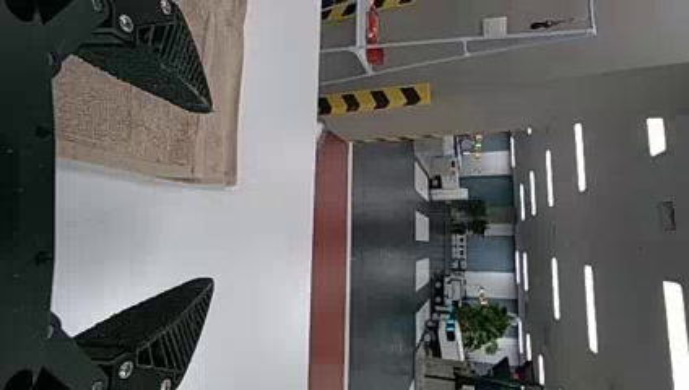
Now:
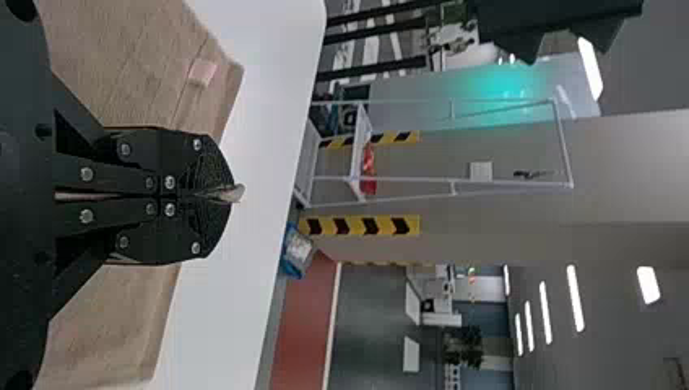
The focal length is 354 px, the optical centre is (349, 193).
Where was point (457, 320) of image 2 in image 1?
[464, 194]
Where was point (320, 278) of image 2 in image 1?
[334, 160]
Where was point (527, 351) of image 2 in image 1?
[529, 216]
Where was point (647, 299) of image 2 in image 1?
[653, 152]
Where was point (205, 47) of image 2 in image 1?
out of view
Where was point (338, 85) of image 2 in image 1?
out of view
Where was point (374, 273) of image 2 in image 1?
[384, 153]
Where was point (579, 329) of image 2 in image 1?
[581, 189]
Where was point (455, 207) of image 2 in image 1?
[467, 69]
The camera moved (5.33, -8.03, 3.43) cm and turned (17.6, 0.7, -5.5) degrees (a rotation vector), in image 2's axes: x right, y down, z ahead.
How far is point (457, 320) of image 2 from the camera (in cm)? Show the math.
Same point in image 1: (464, 194)
Lens distortion: small
With the camera's turn undone = (464, 194) rotated by (-17.6, -0.7, 5.5) degrees = (459, 318)
Shift in x = 459 - 457 = 2 px, too small to triangulate
Depth ~ 838.2 cm
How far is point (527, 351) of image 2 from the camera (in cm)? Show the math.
Same point in image 1: (529, 216)
Lens distortion: small
With the camera's turn undone = (529, 216) rotated by (-17.6, -0.7, 5.5) degrees = (529, 349)
Shift in x = 529 - 527 = 2 px, too small to triangulate
Depth ~ 916.0 cm
